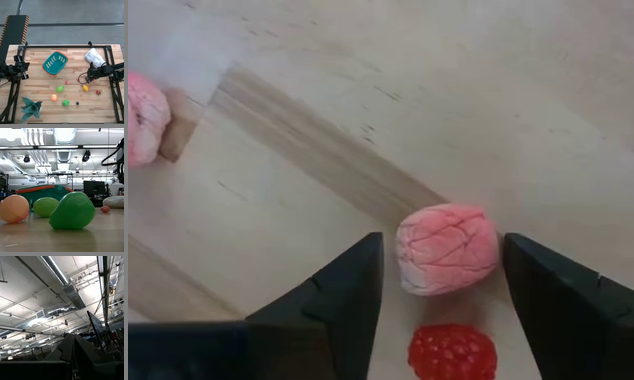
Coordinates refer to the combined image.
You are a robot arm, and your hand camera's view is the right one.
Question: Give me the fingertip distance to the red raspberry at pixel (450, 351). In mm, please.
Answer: That's about 31 mm.

